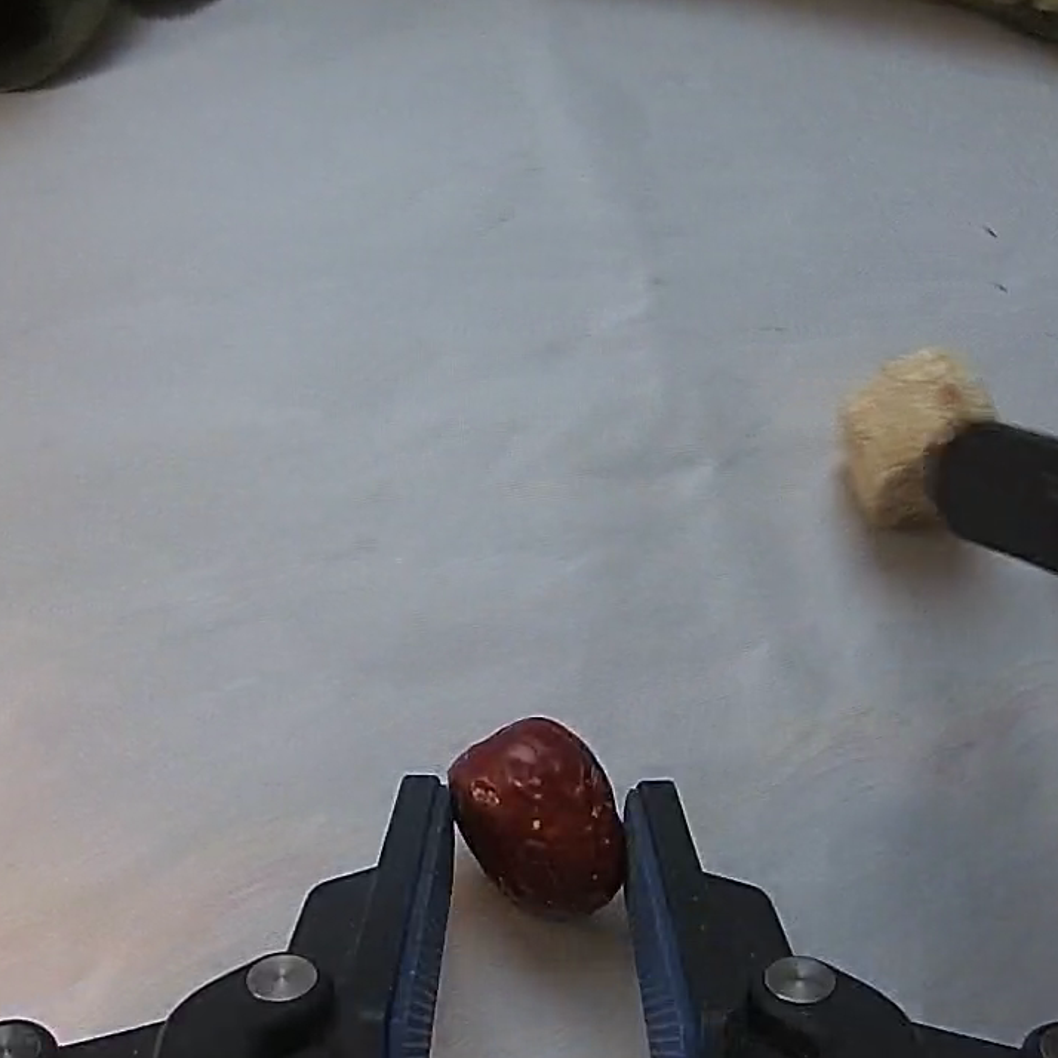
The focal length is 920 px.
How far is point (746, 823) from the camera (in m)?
0.139
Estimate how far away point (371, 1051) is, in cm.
7.4
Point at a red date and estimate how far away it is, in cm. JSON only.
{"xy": [531, 793], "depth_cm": 11.6}
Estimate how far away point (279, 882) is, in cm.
12.8
